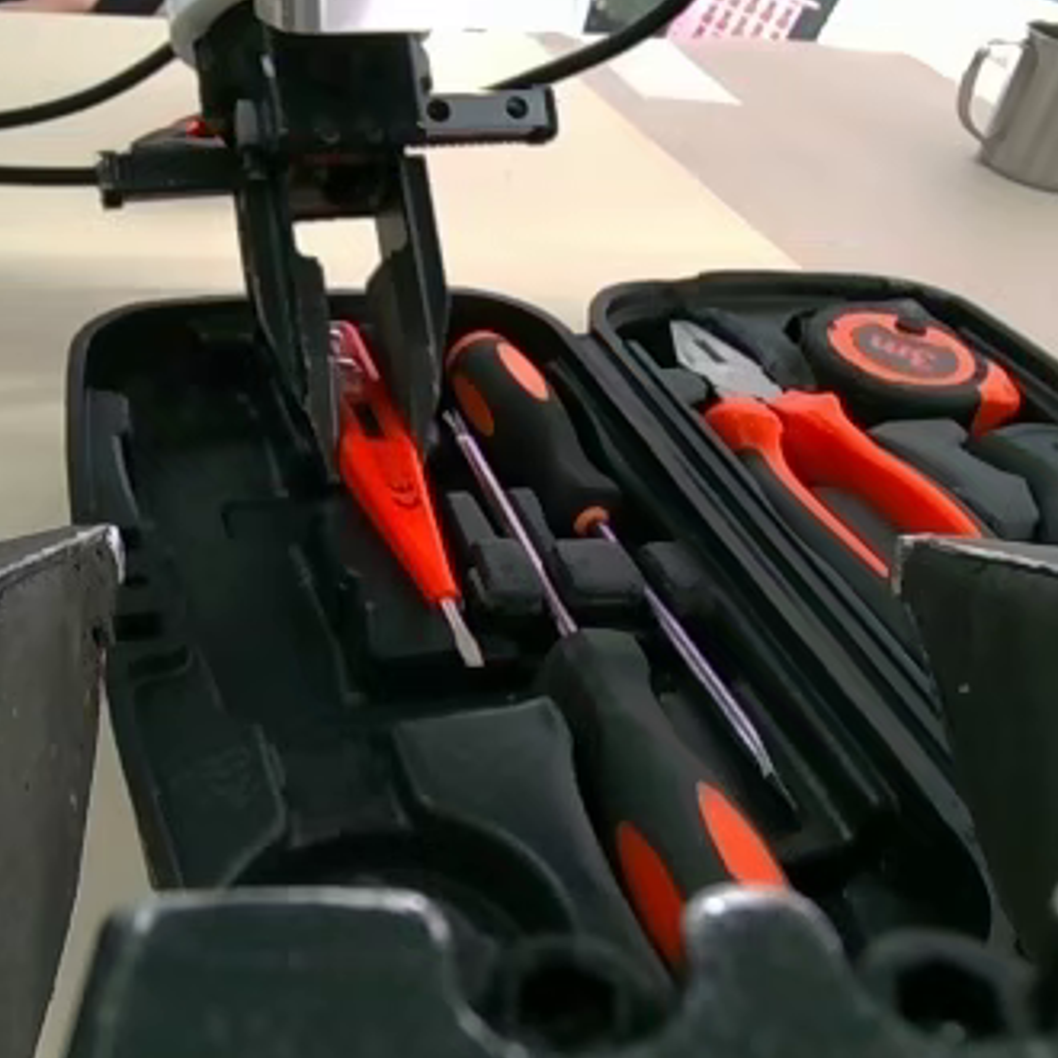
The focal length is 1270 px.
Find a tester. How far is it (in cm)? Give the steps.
Pixel: (395, 492)
Edges: (351, 496), (426, 466)
Size in the image = sqrt((426 - 351)^2 + (496 - 466)^2) = 81 px
Physical size ≈ 2.0 cm
Distance = focal length * physical size / size in the image = 1270 * 2.0 / 81 = 31.4 cm
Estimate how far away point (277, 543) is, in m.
0.293
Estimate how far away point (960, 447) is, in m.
0.348
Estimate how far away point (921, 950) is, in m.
0.052
